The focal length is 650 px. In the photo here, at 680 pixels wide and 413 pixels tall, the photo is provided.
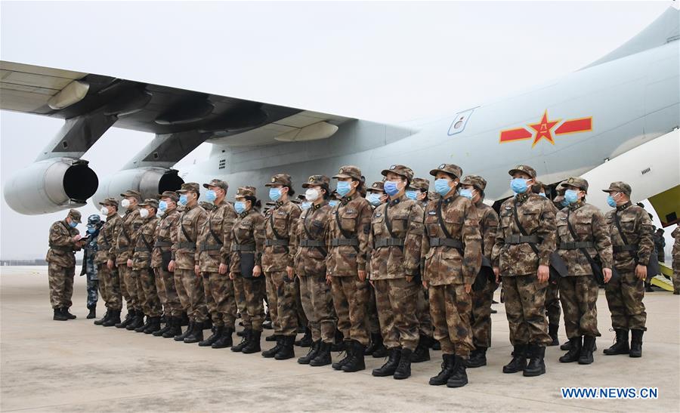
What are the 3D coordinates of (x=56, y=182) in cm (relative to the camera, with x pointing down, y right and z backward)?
(-47, -554, -1263)

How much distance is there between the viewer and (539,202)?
593cm

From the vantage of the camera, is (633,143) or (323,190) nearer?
(323,190)

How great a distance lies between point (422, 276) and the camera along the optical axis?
219 inches

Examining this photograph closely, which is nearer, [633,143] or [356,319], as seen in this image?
[356,319]

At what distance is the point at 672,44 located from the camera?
396 inches

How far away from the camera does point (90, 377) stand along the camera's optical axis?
5586 millimetres

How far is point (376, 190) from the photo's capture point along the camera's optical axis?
7211mm

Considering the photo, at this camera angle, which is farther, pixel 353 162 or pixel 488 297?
pixel 353 162

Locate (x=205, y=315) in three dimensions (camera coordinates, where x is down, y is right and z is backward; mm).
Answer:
(1351, -1675, -8031)

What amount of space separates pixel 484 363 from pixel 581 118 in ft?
18.2

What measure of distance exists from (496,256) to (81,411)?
3.80m

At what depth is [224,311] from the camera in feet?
24.8

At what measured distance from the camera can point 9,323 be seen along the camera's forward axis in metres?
9.69

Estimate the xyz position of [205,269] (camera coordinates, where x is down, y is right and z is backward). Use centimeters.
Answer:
(75, -159, -763)

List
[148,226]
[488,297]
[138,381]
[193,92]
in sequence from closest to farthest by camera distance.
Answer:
1. [138,381]
2. [488,297]
3. [148,226]
4. [193,92]

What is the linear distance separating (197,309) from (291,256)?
1.89 metres

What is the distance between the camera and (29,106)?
13.4 metres

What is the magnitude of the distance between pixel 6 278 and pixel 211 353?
20.0 metres

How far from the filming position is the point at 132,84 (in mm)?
12383

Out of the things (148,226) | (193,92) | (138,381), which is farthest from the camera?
(193,92)

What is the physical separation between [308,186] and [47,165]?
809 centimetres

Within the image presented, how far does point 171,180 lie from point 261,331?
321 inches
